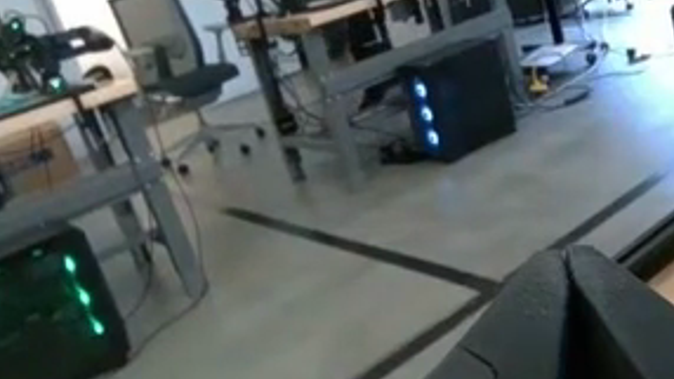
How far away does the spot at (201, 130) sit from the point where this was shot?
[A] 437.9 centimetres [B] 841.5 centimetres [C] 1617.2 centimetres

A

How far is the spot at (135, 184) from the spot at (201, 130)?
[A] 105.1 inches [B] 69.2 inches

B

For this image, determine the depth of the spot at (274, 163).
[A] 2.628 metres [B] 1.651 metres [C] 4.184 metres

C

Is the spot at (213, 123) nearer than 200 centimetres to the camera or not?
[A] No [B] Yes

A

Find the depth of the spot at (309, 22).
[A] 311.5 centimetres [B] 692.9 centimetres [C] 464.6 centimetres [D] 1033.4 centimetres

A

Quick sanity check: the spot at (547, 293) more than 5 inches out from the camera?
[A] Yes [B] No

B

